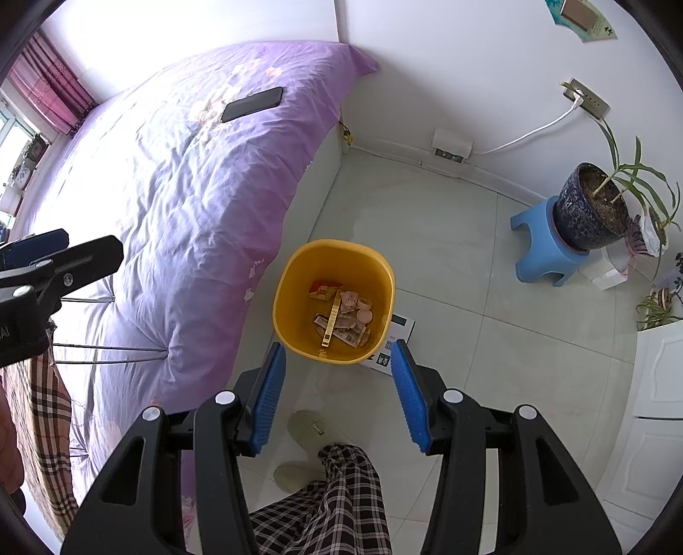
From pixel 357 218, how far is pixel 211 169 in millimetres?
582

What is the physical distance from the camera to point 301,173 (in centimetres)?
56.6

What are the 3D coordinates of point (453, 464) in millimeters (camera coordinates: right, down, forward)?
(30, 48, 52)

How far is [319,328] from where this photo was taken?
2.202 ft

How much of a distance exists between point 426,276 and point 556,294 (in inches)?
22.60

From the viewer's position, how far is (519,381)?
71.0 cm

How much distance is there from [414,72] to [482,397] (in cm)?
105.0

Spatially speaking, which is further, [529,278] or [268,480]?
[529,278]

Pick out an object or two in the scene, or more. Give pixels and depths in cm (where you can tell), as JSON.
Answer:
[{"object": "yellow strip", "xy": [331, 322], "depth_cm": 66.0}, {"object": "white printed box", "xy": [399, 331], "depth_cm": 67.1}, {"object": "pale tiled floor", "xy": [470, 256], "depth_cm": 85.2}, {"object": "round yellow plastic bin", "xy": [295, 273], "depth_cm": 52.5}, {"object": "small blue plastic stool", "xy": [538, 252], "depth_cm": 68.3}, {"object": "thin green plant", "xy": [604, 186]}]

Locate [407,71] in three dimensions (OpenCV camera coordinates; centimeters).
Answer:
(20.3, -63.2, 58.8)

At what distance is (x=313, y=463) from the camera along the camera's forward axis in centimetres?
69.9

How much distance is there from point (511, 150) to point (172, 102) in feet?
3.888

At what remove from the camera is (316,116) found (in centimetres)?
52.9

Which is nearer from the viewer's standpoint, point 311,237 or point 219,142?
point 219,142

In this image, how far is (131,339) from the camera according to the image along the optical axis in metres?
0.383

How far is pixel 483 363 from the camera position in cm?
74.5

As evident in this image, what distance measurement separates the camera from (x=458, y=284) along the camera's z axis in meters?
0.828

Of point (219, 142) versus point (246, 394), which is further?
point (219, 142)
